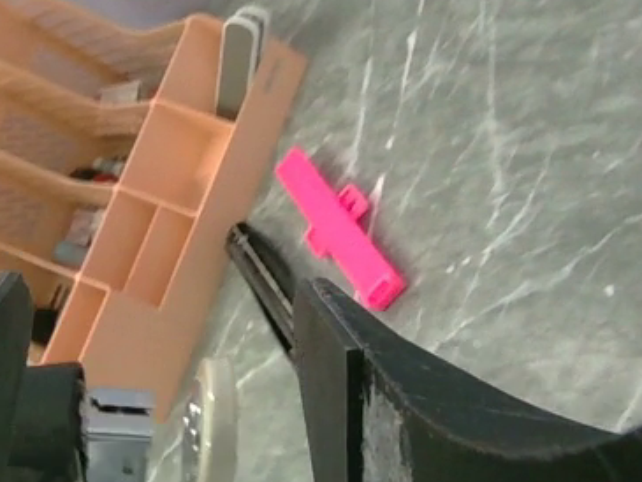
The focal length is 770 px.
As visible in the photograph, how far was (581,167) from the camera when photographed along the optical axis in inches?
16.46

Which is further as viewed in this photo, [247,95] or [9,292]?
[247,95]

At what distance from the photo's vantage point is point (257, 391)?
1.734ft

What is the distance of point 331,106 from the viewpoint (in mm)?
596

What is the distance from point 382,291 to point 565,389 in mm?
123

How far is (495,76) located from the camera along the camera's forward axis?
0.486m

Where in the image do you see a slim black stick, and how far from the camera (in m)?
[259,278], 0.530 m

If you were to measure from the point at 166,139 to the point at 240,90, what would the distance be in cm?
7.6

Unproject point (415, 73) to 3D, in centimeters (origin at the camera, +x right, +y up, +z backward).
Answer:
(6.4, 11.7, -54.0)

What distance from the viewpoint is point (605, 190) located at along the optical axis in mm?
403

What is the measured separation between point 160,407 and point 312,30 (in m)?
0.340

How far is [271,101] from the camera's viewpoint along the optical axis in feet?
2.057

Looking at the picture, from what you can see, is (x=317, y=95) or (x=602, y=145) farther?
(x=317, y=95)

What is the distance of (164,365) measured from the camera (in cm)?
58.8

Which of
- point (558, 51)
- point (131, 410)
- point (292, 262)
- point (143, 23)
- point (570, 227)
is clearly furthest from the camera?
point (143, 23)

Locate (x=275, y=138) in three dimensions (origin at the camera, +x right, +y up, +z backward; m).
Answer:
(-0.039, 0.085, -0.631)

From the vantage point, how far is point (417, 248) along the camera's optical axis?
0.477 meters

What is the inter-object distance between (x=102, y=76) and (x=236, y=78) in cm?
28.4
